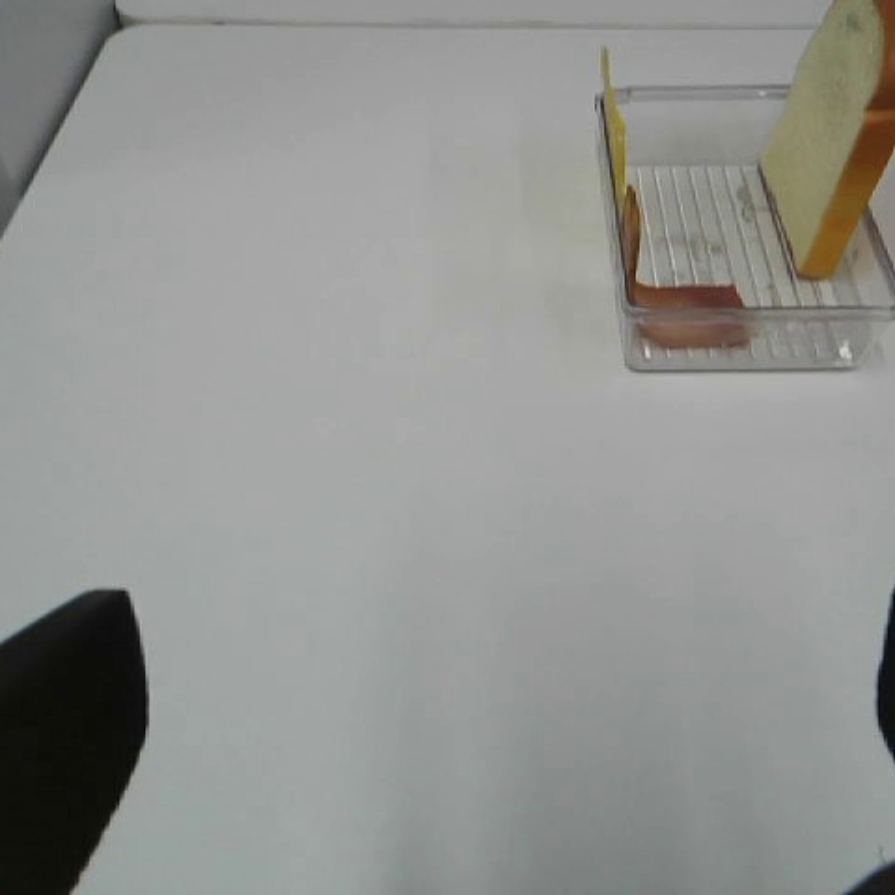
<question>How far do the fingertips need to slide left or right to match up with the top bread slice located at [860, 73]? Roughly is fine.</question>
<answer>17 cm right, more or less.</answer>
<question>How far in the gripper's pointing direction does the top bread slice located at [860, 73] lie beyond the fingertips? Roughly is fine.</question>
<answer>Close to 37 cm.</answer>
